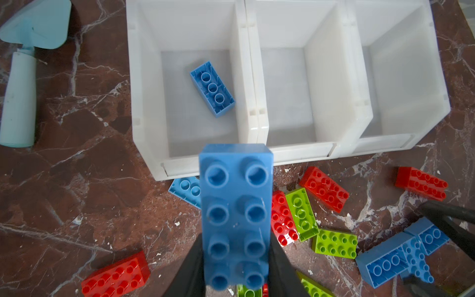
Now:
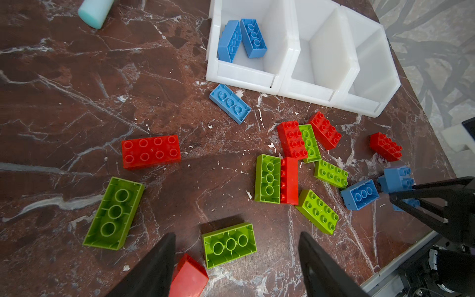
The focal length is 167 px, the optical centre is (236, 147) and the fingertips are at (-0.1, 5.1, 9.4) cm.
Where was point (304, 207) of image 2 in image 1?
out of view
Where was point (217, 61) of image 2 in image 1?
[159, 164]
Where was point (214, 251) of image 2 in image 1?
out of view
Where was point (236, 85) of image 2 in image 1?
[195, 174]
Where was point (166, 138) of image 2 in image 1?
[126, 265]
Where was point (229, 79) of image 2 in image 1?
[184, 172]
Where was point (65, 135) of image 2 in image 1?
[34, 278]
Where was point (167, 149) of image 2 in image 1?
[129, 279]
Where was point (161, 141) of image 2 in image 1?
[122, 271]
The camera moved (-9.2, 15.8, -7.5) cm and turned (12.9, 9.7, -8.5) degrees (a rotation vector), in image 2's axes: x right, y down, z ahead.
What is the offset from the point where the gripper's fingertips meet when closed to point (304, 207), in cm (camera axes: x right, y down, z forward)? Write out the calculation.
In image 1: out of view, so can't triangulate
Depth by eye ~ 25.1 cm
Right of the camera ~ 10.2 cm
Down from the camera ~ 8.4 cm
Offset = (right, down, depth) - fingertips = (10.2, 8.4, 25.1) - (-0.1, 5.1, 9.4) = (10.3, 3.3, 15.7) cm
Would the fingertips close on that exact spot? no
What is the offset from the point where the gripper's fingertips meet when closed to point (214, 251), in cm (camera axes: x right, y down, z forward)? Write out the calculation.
In image 1: out of view, so can't triangulate
Depth by eye ~ 19.6 cm
Right of the camera ~ -2.6 cm
Down from the camera ~ 11.4 cm
Offset = (right, down, depth) - fingertips = (-2.6, 11.4, 19.6) - (-0.1, 5.1, 9.4) = (-2.5, 6.3, 10.2) cm
Would the fingertips close on that exact spot? no
